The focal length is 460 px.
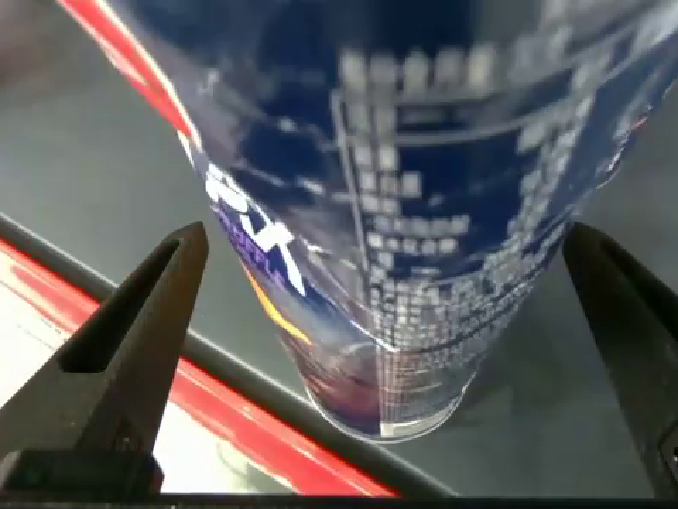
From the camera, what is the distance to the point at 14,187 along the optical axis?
9.62 inches

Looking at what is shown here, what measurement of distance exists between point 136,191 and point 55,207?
41 millimetres

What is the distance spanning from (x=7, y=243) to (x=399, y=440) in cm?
21.3

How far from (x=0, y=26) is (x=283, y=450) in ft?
1.133

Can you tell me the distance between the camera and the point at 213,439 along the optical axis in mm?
183

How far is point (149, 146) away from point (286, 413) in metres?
0.163

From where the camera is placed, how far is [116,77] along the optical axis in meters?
0.281

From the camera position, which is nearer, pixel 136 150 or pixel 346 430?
pixel 346 430

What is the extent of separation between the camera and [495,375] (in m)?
0.177

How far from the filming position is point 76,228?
228mm

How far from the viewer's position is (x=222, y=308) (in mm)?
201

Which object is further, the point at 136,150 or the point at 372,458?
the point at 136,150

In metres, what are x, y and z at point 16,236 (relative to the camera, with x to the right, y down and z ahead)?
(-0.160, -0.009, 0.230)

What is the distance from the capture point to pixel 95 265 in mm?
217

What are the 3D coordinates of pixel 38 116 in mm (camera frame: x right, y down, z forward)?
(-176, -81, 271)

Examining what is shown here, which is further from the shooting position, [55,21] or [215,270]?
[55,21]

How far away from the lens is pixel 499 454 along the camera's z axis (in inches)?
6.42
